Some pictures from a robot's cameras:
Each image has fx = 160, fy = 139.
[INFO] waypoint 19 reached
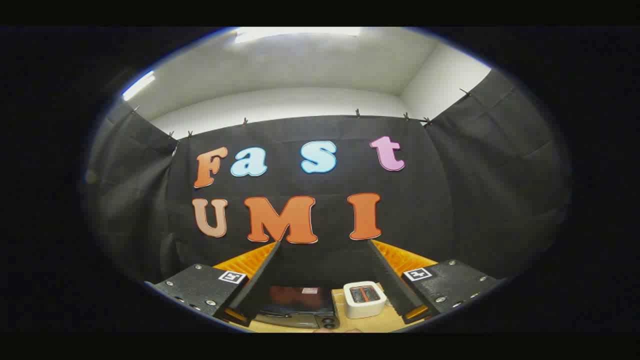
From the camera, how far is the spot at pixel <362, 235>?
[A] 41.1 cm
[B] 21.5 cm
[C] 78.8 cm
[C]
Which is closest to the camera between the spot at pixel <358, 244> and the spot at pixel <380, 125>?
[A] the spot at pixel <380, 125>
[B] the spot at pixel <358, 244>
[B]
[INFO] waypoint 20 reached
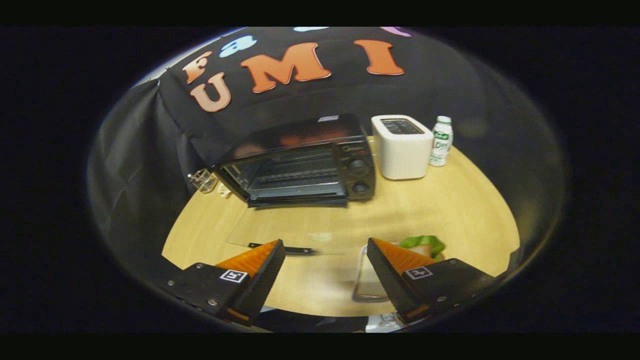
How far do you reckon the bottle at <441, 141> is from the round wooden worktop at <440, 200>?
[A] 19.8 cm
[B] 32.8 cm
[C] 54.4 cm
[A]
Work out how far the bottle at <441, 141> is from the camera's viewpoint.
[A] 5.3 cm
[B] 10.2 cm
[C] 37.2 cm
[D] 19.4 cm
[C]
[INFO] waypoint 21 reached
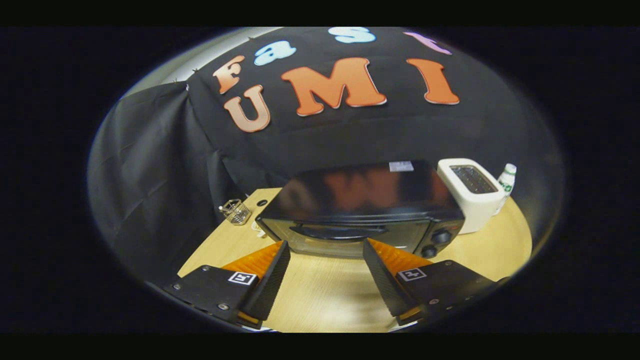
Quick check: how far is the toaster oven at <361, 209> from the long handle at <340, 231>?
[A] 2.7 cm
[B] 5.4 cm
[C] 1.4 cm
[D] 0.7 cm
[B]
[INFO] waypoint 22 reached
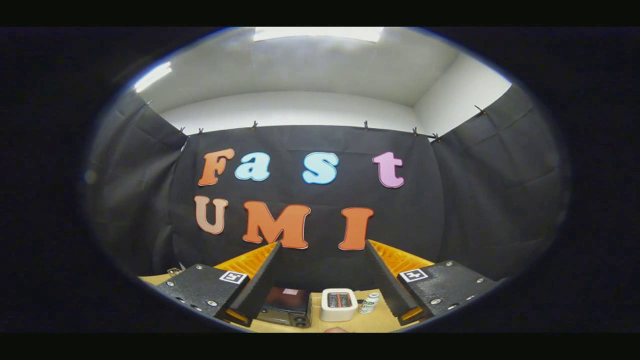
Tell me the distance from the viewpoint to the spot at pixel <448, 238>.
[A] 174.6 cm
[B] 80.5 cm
[B]
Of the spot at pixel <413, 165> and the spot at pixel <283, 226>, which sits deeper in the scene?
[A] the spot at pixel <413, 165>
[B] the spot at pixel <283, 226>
[A]
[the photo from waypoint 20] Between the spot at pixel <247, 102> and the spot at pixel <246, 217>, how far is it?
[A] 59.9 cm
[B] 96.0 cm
[A]
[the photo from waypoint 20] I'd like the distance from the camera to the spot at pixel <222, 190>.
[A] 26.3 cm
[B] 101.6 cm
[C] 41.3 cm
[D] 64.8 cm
[D]
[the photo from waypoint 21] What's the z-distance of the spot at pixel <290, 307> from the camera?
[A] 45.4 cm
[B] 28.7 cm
[B]
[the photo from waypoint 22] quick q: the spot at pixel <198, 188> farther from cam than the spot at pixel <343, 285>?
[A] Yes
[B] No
[A]
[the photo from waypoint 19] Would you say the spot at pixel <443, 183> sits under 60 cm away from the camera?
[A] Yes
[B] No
[B]
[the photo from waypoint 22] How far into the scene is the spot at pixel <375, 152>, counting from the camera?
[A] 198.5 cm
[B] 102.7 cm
[B]
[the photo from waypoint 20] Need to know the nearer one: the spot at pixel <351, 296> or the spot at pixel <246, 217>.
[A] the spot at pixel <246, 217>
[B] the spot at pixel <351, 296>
[B]
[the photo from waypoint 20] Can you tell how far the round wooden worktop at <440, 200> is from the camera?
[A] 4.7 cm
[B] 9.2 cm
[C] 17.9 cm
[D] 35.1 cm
[D]
